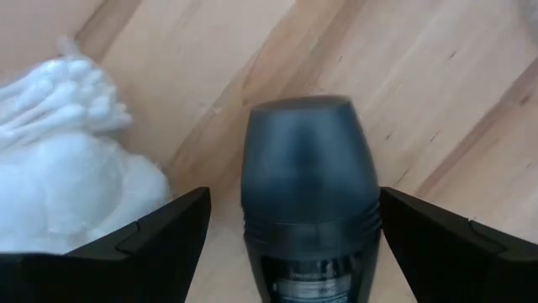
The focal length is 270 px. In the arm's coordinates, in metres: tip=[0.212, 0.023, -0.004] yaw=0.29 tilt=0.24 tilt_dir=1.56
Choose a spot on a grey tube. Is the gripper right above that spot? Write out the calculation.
Grey tube: at (308, 198)
Where the gripper would land: (296, 201)
Gap right in the picture ≈ -0.001 m
Gap up in the picture ≈ 0.010 m
Picture right, in the arm's axes = (cos(yaw), sin(yaw)) = (cos(0.29), sin(0.29)) = (0.958, 0.286)
Picture up, in the arm's axes = (-sin(yaw), cos(yaw)) = (-0.286, 0.958)
Move = gap right × picture right + gap up × picture up = -0.001 × (0.958, 0.286) + 0.010 × (-0.286, 0.958) = (-0.004, 0.009) m
New position = tip + move = (0.212, 0.023) + (-0.004, 0.009) = (0.208, 0.032) m
Distance to move = √((-0.004)² + 0.009²) = 0.010 m
Lined up (within 0.02 m)? 0.010 < 0.02, so yes
